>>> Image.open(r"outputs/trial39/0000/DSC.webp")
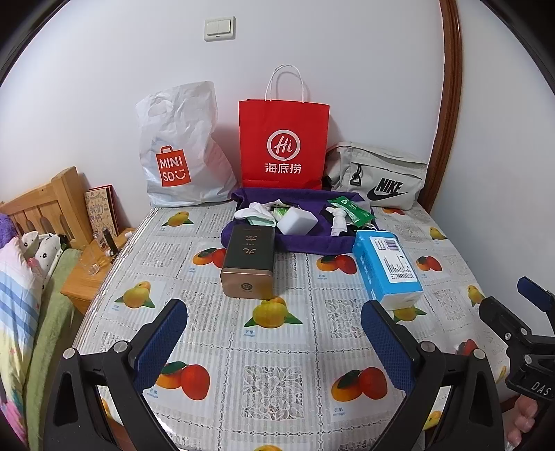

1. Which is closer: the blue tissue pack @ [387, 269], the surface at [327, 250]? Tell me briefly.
Closer: the blue tissue pack @ [387, 269]
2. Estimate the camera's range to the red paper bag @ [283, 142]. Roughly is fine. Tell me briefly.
It's 499 millimeters away.
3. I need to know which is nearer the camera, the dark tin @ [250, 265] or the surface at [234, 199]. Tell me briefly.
The dark tin @ [250, 265], by the look of it.
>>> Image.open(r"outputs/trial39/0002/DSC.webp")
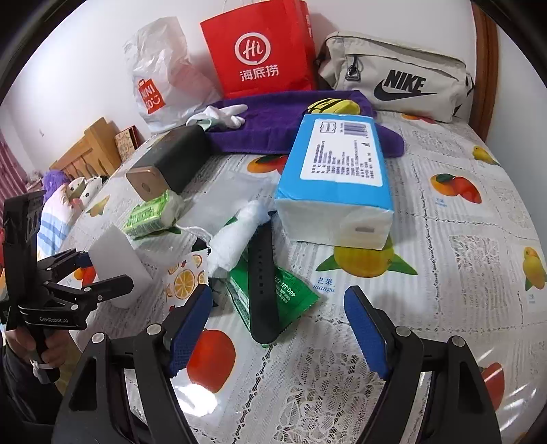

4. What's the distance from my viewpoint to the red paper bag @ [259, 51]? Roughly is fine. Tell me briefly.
Roughly 330 millimeters.
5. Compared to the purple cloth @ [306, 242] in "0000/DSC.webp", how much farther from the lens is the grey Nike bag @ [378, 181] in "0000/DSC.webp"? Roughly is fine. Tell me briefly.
Just about 130 millimeters.
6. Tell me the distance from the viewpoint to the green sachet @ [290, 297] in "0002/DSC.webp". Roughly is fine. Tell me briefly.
Around 148 millimeters.
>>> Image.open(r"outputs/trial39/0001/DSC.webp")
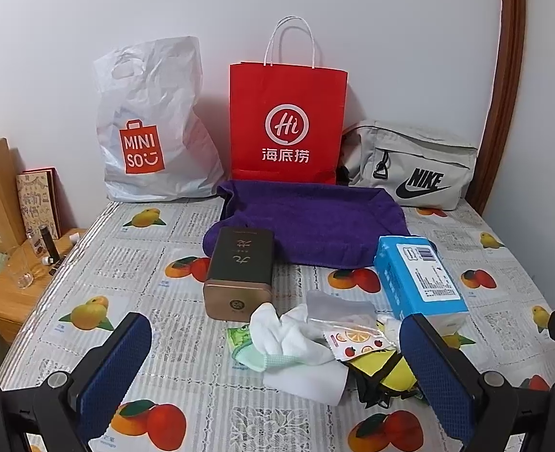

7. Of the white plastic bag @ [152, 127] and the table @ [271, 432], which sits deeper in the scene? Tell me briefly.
The white plastic bag is further away.
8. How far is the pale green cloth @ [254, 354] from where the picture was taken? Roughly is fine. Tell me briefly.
Looks like 278 millimeters.
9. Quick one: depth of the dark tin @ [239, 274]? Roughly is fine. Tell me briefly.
Maybe 341 millimeters.
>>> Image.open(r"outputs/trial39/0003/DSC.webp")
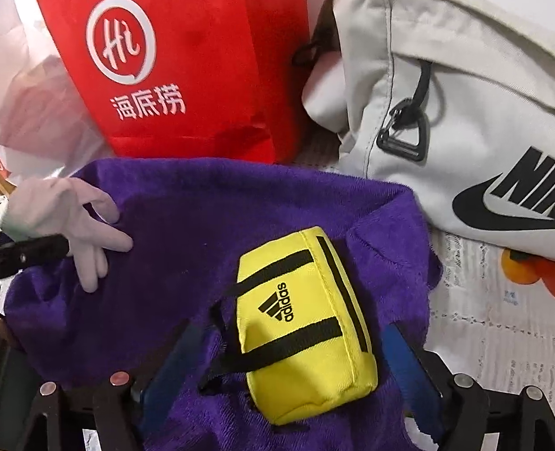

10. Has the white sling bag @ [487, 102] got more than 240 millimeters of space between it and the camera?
No
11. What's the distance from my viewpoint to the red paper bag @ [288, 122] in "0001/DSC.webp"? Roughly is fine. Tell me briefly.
Close to 555 millimeters.
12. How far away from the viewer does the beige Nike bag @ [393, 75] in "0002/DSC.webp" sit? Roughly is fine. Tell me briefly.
282 millimeters.
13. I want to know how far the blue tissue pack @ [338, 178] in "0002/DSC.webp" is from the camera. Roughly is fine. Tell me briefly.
Its depth is about 150 millimeters.
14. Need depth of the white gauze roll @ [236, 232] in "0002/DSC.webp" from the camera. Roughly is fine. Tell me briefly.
It's roughly 175 millimeters from the lens.
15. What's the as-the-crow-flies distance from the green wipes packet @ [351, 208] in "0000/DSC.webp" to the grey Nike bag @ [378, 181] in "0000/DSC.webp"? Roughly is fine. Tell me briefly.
Around 160 millimeters.
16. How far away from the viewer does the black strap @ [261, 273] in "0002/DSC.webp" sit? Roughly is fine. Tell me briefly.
Estimated at 159 millimeters.
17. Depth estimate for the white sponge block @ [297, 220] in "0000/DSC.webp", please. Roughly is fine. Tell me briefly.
I'd say 394 millimeters.
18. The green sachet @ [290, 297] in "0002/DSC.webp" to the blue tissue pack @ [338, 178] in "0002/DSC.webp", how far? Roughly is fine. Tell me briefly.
~95 millimeters
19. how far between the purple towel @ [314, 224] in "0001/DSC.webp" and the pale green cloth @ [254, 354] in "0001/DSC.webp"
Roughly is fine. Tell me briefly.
Around 312 millimeters.
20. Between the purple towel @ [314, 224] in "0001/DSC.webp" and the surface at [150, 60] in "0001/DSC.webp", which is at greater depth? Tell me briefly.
The purple towel @ [314, 224] in "0001/DSC.webp" is deeper.
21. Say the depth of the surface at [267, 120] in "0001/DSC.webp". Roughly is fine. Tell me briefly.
Somewhere near 555 millimeters.
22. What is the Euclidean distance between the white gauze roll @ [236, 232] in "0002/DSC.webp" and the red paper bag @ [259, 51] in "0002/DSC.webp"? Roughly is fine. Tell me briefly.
Around 420 millimeters, point to point.
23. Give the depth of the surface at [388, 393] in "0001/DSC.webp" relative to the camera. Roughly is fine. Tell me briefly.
257 millimeters, roughly.
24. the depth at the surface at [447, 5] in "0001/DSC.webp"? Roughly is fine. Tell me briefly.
About 502 millimeters.
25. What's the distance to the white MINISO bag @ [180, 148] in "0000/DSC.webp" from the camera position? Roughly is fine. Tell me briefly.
Somewhere near 418 millimeters.
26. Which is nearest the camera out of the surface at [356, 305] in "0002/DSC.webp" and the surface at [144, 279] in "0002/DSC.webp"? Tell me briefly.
The closer one is the surface at [356, 305] in "0002/DSC.webp".
